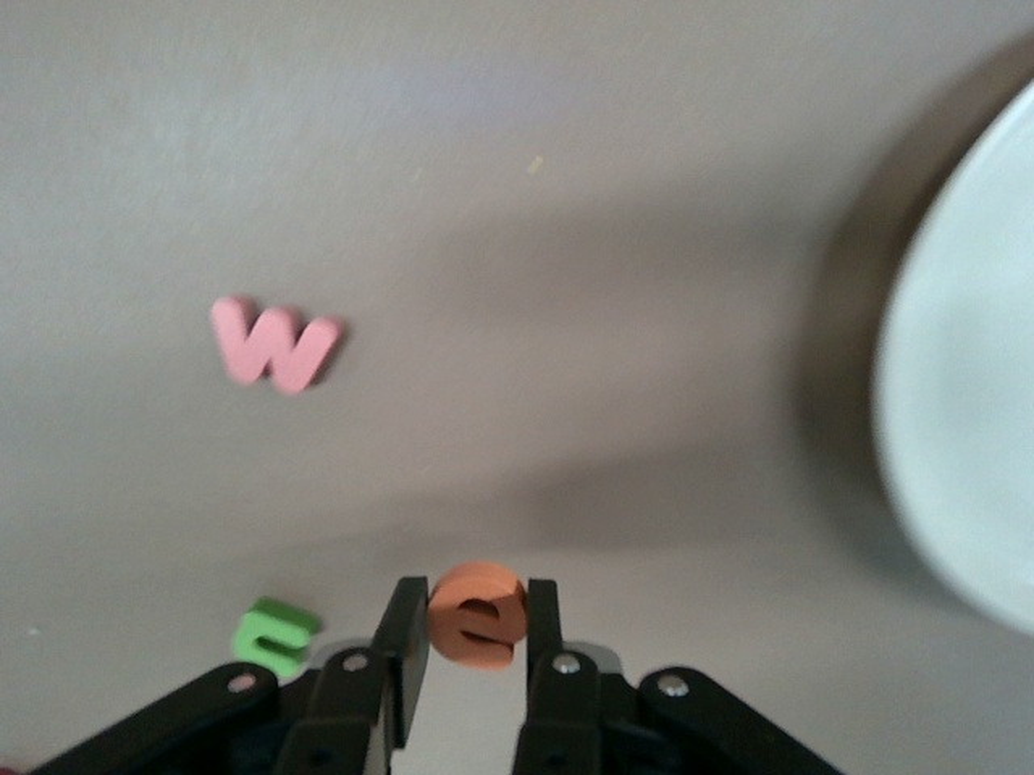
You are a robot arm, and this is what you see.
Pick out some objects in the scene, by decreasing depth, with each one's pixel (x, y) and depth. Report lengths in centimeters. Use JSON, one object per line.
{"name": "white bowl", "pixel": [954, 377], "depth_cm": 18.6}
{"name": "pink letter w", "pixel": [251, 347], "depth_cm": 18.4}

